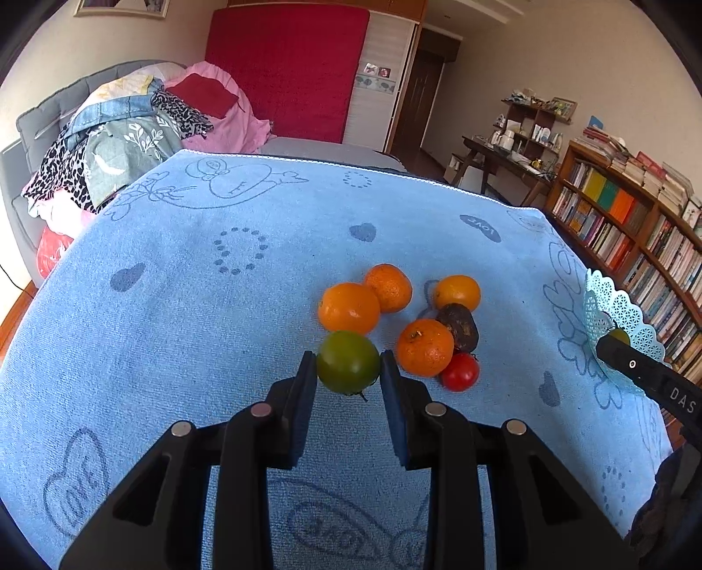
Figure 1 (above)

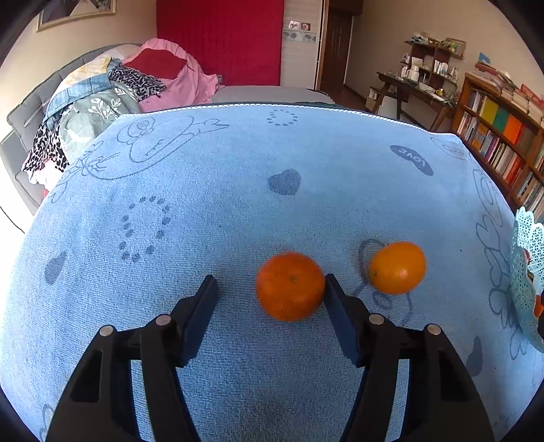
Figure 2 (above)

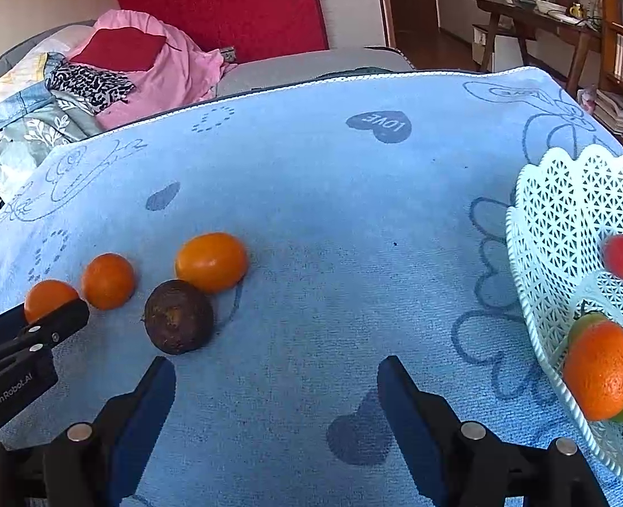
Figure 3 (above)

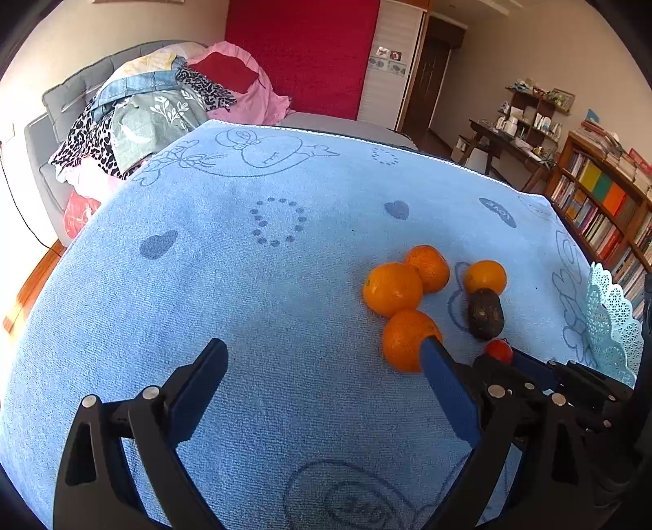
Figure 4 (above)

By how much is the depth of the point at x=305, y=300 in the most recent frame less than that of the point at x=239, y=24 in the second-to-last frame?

2.259 m.

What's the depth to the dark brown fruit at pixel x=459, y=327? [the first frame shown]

0.184 m.

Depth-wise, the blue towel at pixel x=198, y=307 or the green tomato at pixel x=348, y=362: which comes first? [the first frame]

The green tomato.

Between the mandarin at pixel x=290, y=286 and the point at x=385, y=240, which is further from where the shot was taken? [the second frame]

The point at x=385, y=240.

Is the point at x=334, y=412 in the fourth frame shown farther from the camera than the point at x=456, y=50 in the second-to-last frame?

No.

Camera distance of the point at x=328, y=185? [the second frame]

0.189 m.

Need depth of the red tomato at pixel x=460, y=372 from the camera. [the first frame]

0.160 m.

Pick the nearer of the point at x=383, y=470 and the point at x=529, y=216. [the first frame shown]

The point at x=383, y=470.

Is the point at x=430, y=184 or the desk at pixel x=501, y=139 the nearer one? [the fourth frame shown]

The point at x=430, y=184.

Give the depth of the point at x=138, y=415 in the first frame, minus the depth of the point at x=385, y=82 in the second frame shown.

-1.578 m.

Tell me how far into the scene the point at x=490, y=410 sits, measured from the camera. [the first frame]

0.162 m.

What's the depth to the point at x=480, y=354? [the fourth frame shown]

0.158 m.

